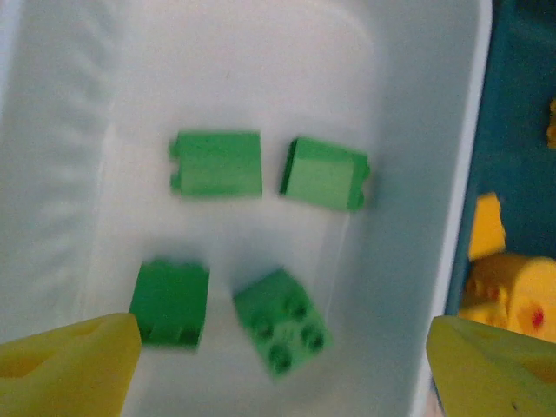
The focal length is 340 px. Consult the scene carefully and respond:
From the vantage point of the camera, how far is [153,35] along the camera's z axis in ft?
0.54

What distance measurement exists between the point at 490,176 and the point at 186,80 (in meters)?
0.19

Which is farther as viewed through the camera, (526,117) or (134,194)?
(526,117)

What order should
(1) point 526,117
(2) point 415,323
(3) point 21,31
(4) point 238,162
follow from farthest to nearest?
1. (1) point 526,117
2. (4) point 238,162
3. (2) point 415,323
4. (3) point 21,31

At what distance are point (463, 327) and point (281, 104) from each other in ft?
0.45

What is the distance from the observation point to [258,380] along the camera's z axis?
18.2 centimetres

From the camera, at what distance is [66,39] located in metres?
0.13

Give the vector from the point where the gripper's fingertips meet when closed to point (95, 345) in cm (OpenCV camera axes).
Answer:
(-4.1, -0.4, -2.0)

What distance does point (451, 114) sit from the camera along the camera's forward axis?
138mm

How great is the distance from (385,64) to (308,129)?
58 millimetres

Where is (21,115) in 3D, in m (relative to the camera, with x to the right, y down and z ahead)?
(-0.087, -0.031, 0.114)

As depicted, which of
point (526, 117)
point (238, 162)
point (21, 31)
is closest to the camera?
point (21, 31)

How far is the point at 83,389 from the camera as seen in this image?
0.07 m

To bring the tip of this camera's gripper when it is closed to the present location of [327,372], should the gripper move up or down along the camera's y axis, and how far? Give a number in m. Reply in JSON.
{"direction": "down", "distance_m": 0.053}

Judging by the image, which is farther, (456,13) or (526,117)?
(526,117)

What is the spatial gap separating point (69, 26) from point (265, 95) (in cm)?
8.9

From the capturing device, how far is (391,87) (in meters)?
0.18

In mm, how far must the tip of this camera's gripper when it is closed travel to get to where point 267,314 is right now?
48

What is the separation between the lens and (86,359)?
0.07 meters

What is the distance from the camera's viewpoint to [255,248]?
0.18m

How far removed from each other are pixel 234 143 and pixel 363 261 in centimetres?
9.1

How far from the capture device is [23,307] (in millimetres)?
127

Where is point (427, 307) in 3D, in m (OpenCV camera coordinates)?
(0.059, 0.039, 0.131)

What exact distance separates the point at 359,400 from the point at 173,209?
0.12 meters

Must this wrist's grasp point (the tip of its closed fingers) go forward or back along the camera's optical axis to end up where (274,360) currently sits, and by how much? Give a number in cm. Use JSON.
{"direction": "forward", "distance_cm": 4.8}

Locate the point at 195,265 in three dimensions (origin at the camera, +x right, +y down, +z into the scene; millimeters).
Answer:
(-41, 29, 169)

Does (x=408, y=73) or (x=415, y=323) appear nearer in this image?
(x=415, y=323)
